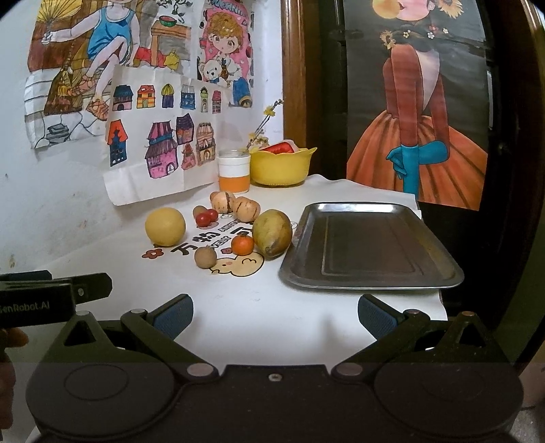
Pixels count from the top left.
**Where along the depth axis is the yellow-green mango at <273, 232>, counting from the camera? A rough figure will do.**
Around 12 inches

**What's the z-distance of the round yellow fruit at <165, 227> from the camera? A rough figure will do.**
Around 13 inches

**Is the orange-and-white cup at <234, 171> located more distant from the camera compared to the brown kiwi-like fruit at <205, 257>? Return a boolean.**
True

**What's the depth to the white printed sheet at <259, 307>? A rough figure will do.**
Around 9 inches

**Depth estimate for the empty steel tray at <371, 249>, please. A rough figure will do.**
Around 13 inches

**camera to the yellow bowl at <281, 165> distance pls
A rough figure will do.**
Around 25 inches

